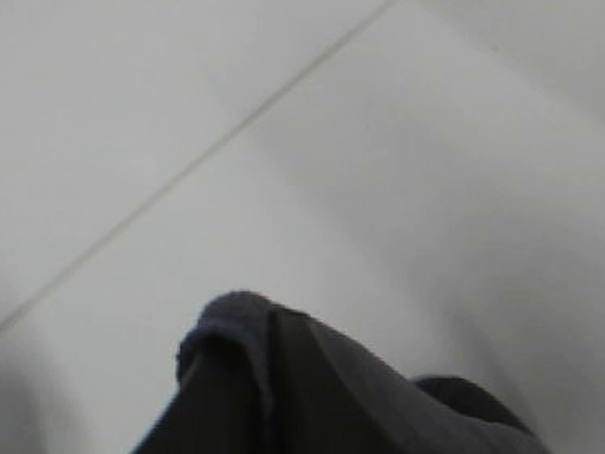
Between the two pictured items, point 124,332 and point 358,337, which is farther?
point 124,332

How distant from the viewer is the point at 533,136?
506mm

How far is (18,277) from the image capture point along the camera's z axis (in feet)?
1.95

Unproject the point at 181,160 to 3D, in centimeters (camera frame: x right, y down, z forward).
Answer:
(-9.1, -5.0, 58.9)

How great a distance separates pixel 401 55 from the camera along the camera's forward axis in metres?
0.56

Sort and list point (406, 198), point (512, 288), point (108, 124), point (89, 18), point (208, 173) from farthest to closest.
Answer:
point (89, 18)
point (108, 124)
point (208, 173)
point (406, 198)
point (512, 288)

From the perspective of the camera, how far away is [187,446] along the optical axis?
0.08 metres

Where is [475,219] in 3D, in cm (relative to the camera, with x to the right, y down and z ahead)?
(10.6, -0.5, 49.6)

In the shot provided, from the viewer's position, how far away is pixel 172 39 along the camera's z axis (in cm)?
64.1

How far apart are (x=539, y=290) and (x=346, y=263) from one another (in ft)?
0.38

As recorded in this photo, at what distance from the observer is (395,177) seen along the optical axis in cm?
52.5

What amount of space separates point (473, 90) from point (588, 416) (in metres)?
0.22

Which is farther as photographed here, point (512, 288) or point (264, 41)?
point (264, 41)

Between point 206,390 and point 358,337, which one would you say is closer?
point 206,390

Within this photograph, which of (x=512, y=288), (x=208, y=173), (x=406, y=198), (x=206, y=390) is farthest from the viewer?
(x=208, y=173)

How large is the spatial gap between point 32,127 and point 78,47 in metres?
0.08

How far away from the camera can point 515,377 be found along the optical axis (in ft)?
1.48

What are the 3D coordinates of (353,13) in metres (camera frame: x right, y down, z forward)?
(0.038, -0.161, 0.592)

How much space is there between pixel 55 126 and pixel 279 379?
0.59 meters

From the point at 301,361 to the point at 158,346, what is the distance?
0.45 metres

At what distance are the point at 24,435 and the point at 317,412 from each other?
50.1 cm

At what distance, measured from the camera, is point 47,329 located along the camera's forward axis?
22.31 inches

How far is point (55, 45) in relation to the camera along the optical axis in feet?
2.24
